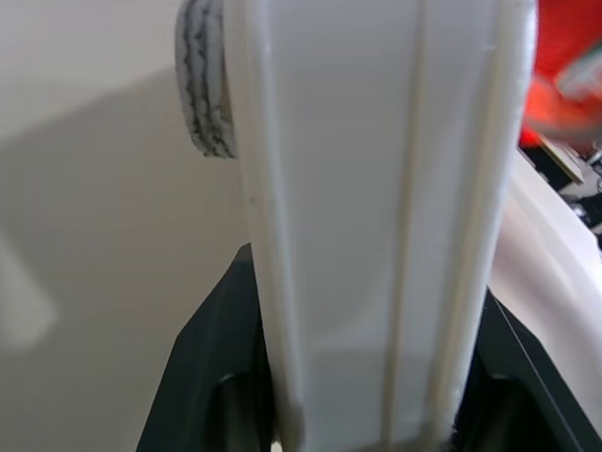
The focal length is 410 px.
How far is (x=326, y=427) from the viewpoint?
2.47 inches

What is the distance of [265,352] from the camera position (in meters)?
0.062

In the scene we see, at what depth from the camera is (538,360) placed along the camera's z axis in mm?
60

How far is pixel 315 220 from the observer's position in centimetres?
5.6

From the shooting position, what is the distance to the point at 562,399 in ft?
0.183

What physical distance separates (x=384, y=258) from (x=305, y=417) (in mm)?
28

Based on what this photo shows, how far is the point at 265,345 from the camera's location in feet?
0.206

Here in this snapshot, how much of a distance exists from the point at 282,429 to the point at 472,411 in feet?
0.097

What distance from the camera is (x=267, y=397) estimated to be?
0.064 meters

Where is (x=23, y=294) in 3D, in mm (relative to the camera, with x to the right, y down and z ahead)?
(-65, 16, 97)

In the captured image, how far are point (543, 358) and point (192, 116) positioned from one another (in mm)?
65

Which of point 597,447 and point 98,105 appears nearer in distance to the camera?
point 597,447

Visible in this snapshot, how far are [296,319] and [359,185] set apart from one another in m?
0.020

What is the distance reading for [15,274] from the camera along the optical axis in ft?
0.322

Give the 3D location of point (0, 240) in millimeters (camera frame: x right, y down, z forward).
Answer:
(-72, 4, 100)

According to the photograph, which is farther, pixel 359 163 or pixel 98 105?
pixel 98 105

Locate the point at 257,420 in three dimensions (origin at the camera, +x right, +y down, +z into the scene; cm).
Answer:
(-0.7, 2.9, 6.2)

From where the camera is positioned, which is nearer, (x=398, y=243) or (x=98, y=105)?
(x=398, y=243)

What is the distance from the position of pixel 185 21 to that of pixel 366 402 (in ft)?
0.207

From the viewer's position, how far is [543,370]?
0.059 metres
